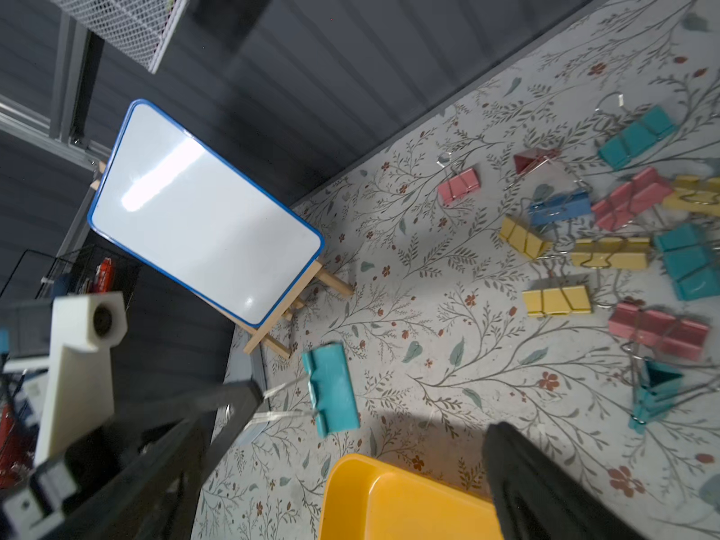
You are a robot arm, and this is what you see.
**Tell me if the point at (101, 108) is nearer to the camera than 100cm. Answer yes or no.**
yes

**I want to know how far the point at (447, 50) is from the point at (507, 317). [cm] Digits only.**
37.2

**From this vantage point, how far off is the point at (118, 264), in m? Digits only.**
0.525

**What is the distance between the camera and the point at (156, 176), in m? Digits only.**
0.400

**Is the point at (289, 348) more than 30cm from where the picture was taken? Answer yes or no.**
yes

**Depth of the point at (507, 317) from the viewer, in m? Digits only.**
0.330

